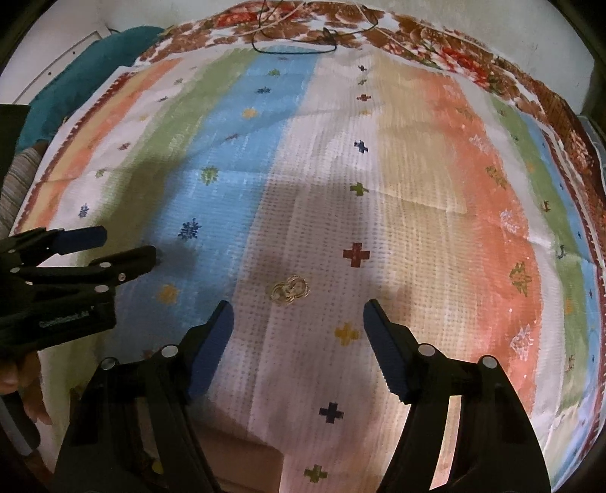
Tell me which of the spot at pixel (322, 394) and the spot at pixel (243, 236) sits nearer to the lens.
spot at pixel (322, 394)
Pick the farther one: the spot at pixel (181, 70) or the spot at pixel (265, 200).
spot at pixel (181, 70)
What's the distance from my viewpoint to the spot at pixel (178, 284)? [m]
0.167
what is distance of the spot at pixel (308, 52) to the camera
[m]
0.341
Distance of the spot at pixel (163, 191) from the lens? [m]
0.205
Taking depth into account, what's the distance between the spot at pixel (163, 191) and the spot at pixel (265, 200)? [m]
0.114
